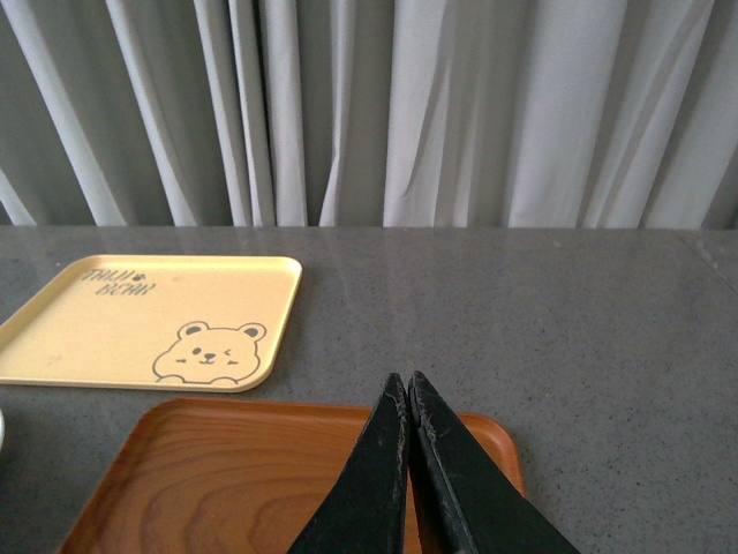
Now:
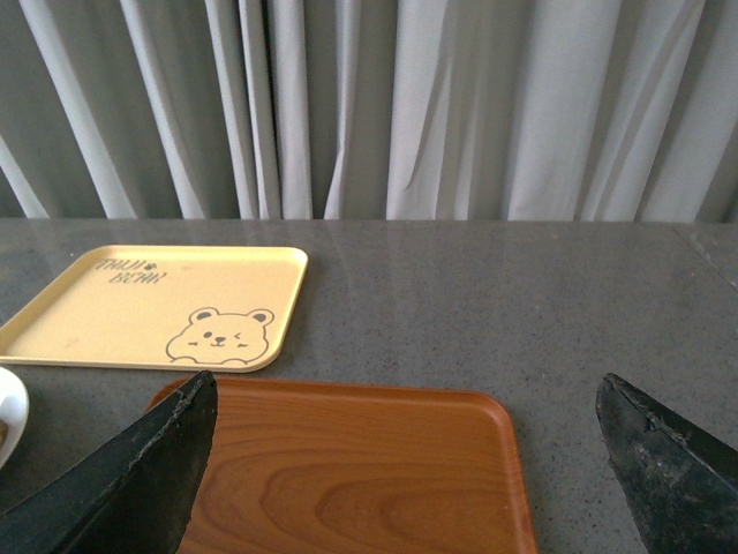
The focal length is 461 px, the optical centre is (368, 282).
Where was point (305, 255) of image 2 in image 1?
[298, 265]
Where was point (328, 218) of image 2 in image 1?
[323, 225]
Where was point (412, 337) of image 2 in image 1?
[410, 353]
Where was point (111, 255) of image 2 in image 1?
[98, 265]
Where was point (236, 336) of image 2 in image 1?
[227, 352]
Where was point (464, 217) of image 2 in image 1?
[463, 224]
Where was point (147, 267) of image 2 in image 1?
[135, 277]
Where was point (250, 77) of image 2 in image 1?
[242, 81]
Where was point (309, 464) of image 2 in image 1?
[301, 494]
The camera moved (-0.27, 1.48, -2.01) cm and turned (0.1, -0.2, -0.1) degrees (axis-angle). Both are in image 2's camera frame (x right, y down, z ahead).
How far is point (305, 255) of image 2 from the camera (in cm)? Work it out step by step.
Match in image 1: (298, 265)
Lens distortion: small
With the camera's turn undone = (298, 265) rotated by (-0.1, 0.2, 0.1) degrees = (300, 266)
Shift in y = 266 - 255 = 11 px
Pixels from centre = 266 - 282 = -16 px
Depth = (focal length · move down - pixels from centre · move ahead) / shift = (461 · 1.48 - (-16) · (-2.01)) / 11 = (682.28 - 32.16) / 11 = 650.12 / 11 = 59.1 cm
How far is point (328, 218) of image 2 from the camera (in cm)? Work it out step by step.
Match in image 1: (323, 225)
Lens distortion: small
With the camera's turn undone = (323, 225) rotated by (-0.1, 0.2, 0.1) degrees = (325, 226)
Shift in y = 226 - 218 = 8 px, too small to triangulate
Estimated depth ≈ 71.9 cm
